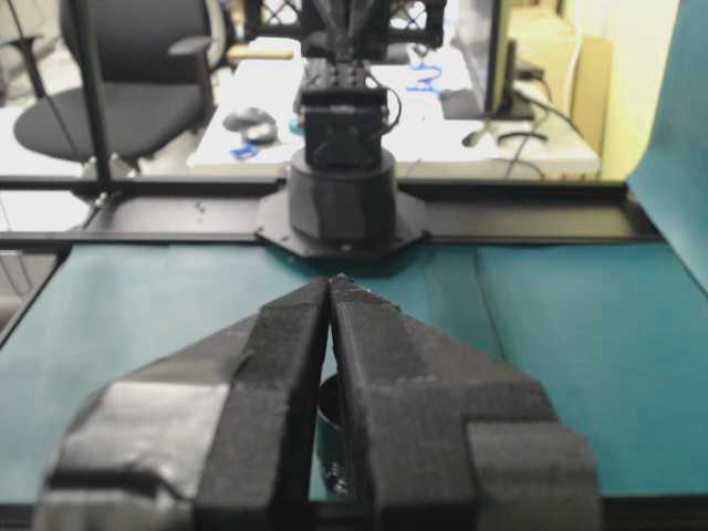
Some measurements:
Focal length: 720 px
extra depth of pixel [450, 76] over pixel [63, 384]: 0.83 m
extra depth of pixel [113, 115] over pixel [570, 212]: 1.03 m
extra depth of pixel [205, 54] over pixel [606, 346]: 1.30 m
